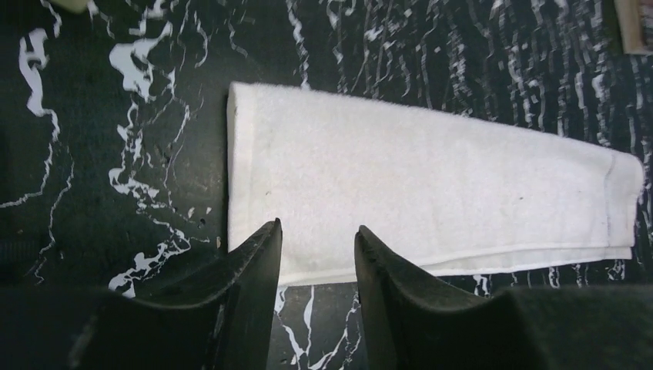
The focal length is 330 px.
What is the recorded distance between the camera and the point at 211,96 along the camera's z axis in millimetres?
243

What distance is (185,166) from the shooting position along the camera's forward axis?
0.760 feet

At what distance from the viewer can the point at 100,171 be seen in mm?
209

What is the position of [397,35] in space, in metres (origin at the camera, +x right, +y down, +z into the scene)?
(0.076, -0.151, 0.326)

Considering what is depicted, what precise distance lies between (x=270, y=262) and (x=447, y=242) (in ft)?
0.840

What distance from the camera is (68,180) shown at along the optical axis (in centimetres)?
20.1

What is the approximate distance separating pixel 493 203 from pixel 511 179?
42mm

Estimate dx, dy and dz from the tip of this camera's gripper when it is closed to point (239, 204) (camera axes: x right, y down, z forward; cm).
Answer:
(-5.7, -0.7, 9.2)

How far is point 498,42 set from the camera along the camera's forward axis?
1.293 feet

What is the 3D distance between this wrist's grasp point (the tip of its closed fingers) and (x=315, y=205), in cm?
12.2

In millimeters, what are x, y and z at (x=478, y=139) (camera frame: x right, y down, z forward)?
(172, -54, 361)

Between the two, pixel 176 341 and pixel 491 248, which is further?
pixel 491 248

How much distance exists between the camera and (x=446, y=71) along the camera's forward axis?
352 millimetres

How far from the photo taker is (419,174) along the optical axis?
0.324 metres

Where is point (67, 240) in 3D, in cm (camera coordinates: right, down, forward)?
(-15.3, 3.1, 19.9)

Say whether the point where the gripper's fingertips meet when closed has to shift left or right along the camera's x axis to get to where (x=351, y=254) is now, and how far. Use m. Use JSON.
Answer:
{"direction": "right", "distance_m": 0.028}

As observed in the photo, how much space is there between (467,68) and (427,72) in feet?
0.202

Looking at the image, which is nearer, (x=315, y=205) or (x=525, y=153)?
(x=315, y=205)

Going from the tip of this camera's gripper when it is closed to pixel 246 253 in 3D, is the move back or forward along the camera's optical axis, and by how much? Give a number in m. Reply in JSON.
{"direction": "back", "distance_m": 0.044}

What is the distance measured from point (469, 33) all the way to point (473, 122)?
105 millimetres

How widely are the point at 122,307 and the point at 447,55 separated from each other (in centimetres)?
38.6

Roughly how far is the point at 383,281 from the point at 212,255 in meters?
0.176

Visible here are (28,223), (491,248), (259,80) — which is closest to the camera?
(28,223)

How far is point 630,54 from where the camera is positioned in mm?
541

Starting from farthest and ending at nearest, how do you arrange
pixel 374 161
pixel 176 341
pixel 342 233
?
pixel 374 161 → pixel 342 233 → pixel 176 341

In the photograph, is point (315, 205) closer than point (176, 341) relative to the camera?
No

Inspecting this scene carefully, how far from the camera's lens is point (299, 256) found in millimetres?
261
